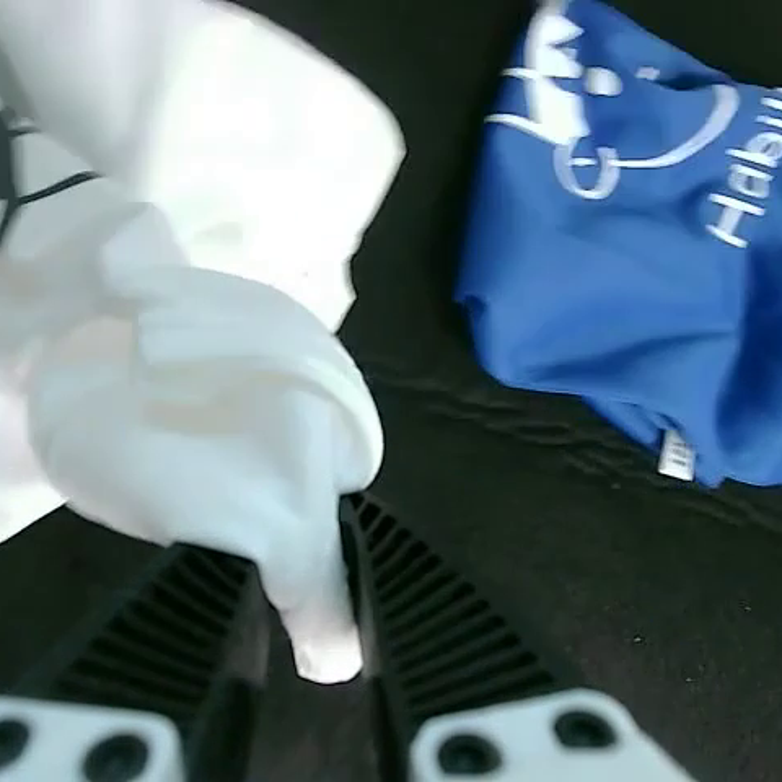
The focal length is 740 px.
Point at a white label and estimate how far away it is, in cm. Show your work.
Pixel: (678, 455)
Edges: (674, 478), (682, 438)
Span in the image = sqrt((682 - 674)^2 + (478 - 438)^2) = 41 px
Real span: about 1.9 cm
Distance from the camera = focal length * real span / span in the image = 740 * 1.9 / 41 = 34.3 cm
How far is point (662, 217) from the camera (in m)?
0.308
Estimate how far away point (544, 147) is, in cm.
30.3
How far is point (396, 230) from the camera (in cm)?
30.4
